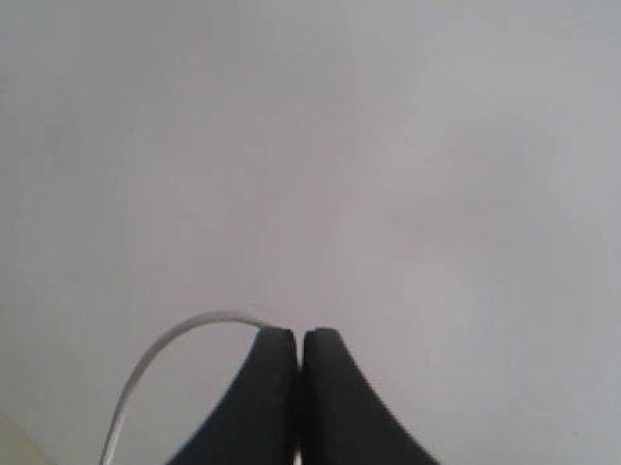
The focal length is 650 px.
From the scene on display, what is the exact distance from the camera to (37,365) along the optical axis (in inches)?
33.57

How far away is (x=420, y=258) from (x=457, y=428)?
0.472ft

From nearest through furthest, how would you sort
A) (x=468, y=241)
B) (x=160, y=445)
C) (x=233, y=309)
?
(x=468, y=241), (x=233, y=309), (x=160, y=445)

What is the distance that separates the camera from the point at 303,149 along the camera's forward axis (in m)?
0.582

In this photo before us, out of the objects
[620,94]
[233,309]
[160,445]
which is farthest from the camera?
[160,445]

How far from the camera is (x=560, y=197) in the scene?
47.8 centimetres

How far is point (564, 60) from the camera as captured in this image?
0.459 m

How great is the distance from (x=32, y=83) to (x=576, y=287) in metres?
0.630

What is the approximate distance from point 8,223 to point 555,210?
66.6cm

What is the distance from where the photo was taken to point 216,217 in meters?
0.649

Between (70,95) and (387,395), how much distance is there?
475mm

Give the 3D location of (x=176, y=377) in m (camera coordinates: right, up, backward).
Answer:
(-0.147, -0.158, -0.723)

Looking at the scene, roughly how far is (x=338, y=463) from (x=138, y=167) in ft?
2.138

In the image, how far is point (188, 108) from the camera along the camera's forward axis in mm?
643

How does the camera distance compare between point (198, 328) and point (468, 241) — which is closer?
point (468, 241)

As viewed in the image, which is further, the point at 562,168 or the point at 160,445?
the point at 160,445

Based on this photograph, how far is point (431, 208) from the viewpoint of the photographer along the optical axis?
0.529 m

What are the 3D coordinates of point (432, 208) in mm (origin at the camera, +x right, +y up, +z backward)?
(99, 20, -529)

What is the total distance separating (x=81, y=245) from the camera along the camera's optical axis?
30.12 inches

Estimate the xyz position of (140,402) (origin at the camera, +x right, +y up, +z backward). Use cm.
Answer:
(-19.6, -19.5, -76.1)

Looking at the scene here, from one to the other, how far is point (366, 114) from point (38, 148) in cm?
44.0

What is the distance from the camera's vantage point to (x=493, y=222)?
1.662ft

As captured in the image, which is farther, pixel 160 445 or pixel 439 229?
pixel 160 445
